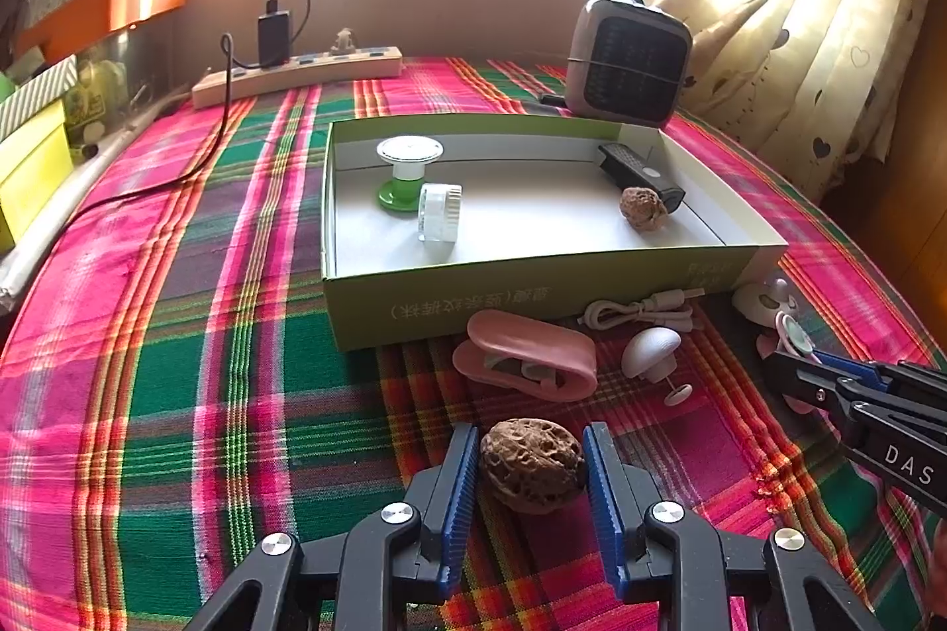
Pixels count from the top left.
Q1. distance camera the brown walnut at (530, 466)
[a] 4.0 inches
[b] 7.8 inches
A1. a

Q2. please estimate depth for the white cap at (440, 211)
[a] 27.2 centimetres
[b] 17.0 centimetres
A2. b

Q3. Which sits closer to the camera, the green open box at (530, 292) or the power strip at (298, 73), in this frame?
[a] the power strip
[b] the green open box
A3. b

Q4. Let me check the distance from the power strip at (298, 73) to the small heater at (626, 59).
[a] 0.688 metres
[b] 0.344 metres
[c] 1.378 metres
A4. b

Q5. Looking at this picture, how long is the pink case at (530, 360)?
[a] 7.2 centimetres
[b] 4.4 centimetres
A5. b

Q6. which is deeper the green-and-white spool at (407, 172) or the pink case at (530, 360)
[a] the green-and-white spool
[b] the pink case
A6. a

